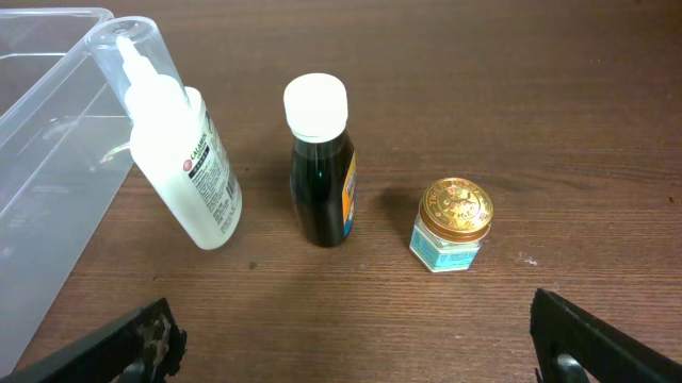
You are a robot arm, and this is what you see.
What's the depth of the spot at (421, 336) in this frame, in cm? 19.9
Any idea how far the spot at (306, 103) is from the spot at (20, 317), in cm? 21.0
From the camera, how far is the spot at (306, 103), in cm? 16.2
If I drew a straight line from the spot at (345, 219) to the spot at (533, 110), how long would it be, in cm? 21.9
Which has the larger distance to the camera, the spot at (20, 317) or the spot at (600, 214)? spot at (600, 214)
Let me know how far beyond the spot at (345, 219) the spot at (533, 110) sits along the viewing direction. Report lengths in cm. 9.5
depth from camera for the spot at (258, 325)
Report lengths in cm. 20.8
